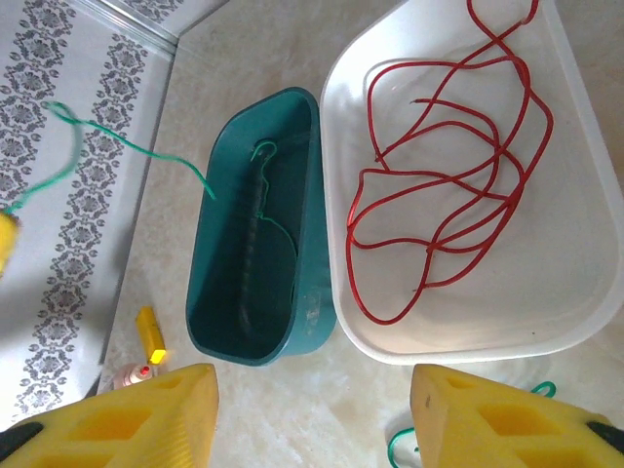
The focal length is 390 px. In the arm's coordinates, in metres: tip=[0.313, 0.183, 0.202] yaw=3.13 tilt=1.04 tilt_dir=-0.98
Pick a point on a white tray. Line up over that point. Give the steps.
White tray: pixel (575, 245)
Going straight down, the gripper lands at: (541, 374)
Offset right in the image ≈ 0.032 m
Offset up in the image ≈ 0.069 m
Image right, in the arm's axes = (cos(yaw), sin(yaw)) = (cos(3.13), sin(3.13)) = (-1.000, 0.012)
Image up, in the arm's axes = (-sin(yaw), cos(yaw)) = (-0.012, -1.000)
Move = offset right × image right + offset up × image up = 0.032 × (-1.000, 0.012) + 0.069 × (-0.012, -1.000) = (-0.033, -0.069) m
New position = tip + move = (0.313, 0.183) + (-0.033, -0.069) = (0.280, 0.114) m
Length of the move = √((-0.033)² + (-0.069)²) = 0.076 m
Lined up before moving (within 0.02 m)? 0.076 ≥ 0.02, so no
